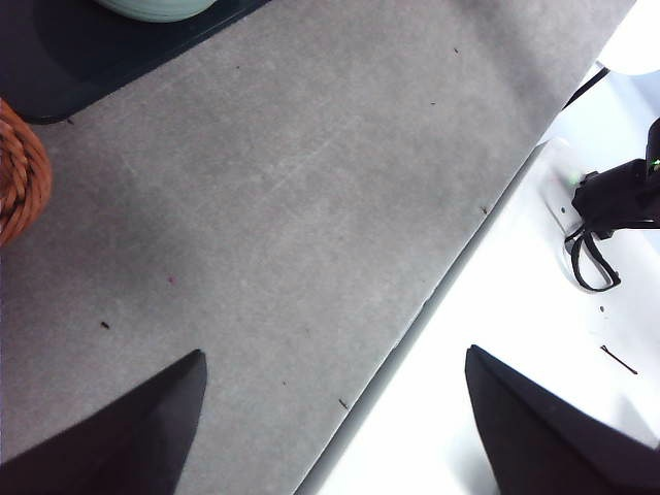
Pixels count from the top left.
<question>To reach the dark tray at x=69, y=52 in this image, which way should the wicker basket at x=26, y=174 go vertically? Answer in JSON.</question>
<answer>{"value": "up"}</answer>
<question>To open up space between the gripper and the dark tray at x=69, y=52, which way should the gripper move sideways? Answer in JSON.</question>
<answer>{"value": "right"}</answer>
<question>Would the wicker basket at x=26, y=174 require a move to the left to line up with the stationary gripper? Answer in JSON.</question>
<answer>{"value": false}</answer>
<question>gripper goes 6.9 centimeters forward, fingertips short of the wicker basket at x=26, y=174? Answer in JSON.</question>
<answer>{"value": true}</answer>
